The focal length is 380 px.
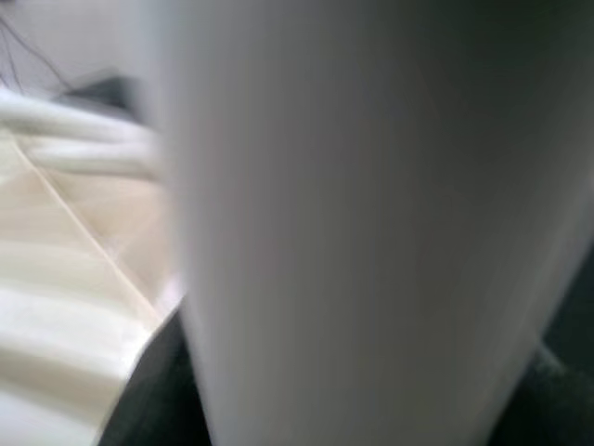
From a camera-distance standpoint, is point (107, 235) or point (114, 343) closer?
point (114, 343)

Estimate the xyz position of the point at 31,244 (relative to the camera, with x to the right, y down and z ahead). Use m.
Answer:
(-0.181, 0.018, 0.253)

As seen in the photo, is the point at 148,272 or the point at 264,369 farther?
the point at 148,272

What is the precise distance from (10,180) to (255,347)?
0.359m

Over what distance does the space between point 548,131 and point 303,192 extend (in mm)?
33

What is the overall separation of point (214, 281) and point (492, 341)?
4.7 cm

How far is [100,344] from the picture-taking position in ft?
0.621

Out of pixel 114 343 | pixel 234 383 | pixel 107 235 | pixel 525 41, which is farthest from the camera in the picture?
pixel 107 235

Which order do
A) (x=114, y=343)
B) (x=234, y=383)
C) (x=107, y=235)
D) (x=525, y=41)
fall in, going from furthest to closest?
(x=107, y=235)
(x=114, y=343)
(x=234, y=383)
(x=525, y=41)

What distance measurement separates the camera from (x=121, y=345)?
18.9cm

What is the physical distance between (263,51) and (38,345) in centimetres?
20.8

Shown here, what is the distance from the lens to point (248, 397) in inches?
2.63

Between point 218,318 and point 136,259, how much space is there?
0.660 feet

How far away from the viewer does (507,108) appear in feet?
0.147

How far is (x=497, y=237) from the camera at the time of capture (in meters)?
0.050

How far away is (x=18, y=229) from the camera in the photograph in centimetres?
26.6

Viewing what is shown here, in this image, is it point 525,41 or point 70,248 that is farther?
point 70,248

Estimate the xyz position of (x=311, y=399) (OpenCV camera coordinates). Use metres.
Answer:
(0.002, 0.030, 0.063)

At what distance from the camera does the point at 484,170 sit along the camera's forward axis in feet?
0.150

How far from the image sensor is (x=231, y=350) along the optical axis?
65mm

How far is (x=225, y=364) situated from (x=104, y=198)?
0.923 feet

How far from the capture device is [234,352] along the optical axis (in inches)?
2.55

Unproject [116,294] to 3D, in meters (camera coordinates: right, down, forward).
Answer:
(-0.106, 0.044, 0.218)
